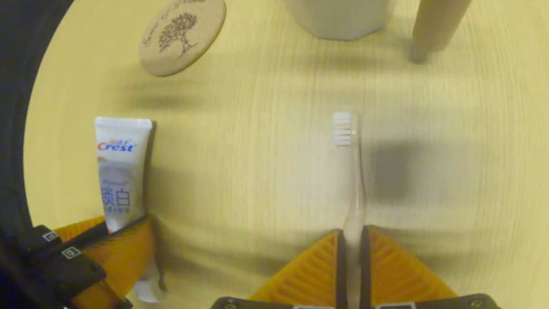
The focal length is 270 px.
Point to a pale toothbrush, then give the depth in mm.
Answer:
(355, 216), 148 mm

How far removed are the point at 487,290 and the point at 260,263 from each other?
166 millimetres

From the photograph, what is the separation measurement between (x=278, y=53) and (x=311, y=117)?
0.194 feet

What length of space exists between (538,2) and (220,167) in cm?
31.7

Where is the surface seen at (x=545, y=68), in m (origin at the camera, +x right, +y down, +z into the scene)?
(0.197, -0.072, 0.102)

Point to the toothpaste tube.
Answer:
(121, 170)

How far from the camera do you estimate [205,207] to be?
0.18 meters

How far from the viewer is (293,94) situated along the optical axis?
0.545 feet

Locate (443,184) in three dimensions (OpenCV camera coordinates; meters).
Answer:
(0.101, 0.023, 0.133)

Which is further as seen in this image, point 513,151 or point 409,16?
point 409,16

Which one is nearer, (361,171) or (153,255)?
(361,171)

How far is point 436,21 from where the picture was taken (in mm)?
89

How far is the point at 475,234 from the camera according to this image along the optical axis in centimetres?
12.3

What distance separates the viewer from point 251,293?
0.17 metres

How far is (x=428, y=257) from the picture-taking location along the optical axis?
0.437 feet

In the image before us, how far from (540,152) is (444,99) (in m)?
0.09

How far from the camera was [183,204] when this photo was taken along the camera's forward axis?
7.45 inches

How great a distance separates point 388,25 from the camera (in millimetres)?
148
